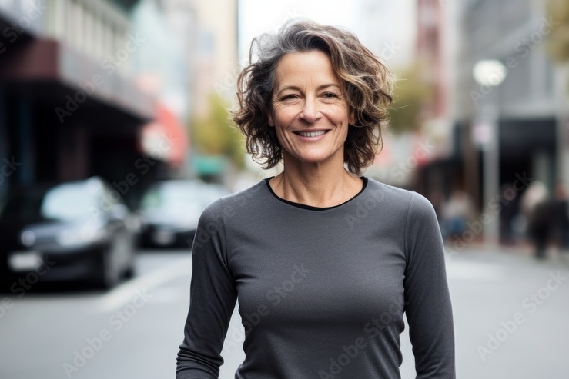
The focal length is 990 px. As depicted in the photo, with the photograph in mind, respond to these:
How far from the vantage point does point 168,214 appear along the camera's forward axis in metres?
25.6

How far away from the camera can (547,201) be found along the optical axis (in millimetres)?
24368

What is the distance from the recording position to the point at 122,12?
39537 mm

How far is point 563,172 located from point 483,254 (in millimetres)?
9384

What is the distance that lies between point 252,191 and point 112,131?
36.5 meters

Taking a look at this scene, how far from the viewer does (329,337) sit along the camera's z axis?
7.46 feet

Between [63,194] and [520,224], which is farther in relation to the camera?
[520,224]

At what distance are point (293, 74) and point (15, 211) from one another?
1250 cm

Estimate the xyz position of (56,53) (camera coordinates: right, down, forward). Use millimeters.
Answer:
(-4704, -2812, 20596)

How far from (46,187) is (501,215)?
22093mm

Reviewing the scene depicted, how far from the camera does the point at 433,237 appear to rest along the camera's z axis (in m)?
2.35

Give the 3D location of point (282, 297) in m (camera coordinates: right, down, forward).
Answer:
(-0.01, 0.25, 2.30)

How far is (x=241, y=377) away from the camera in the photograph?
237cm

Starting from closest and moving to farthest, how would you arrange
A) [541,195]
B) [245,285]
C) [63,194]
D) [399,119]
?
[245,285] → [63,194] → [541,195] → [399,119]

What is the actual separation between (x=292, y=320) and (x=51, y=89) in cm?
2187

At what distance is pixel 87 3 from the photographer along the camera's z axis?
32959 millimetres

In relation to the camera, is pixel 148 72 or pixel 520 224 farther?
pixel 148 72

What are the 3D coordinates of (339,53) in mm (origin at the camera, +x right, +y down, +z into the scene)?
(131, -326, 2371)

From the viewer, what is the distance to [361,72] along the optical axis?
2.43 m

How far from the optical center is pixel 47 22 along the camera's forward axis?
27.7m

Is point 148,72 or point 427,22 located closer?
point 148,72

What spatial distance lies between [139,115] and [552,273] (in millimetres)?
16551

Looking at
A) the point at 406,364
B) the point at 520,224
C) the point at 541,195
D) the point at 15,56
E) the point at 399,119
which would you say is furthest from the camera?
the point at 399,119
